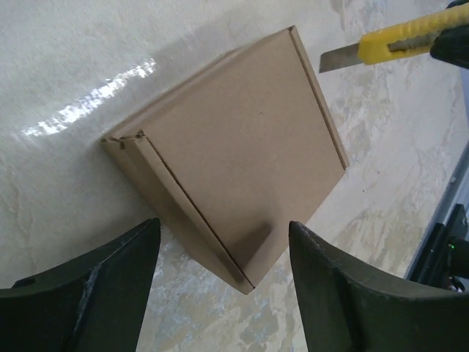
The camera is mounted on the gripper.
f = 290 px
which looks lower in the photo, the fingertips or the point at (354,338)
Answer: The point at (354,338)
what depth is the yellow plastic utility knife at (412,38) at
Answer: 6.0 inches
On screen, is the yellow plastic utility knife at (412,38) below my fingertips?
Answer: No
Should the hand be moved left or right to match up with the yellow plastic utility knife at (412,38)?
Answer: Right
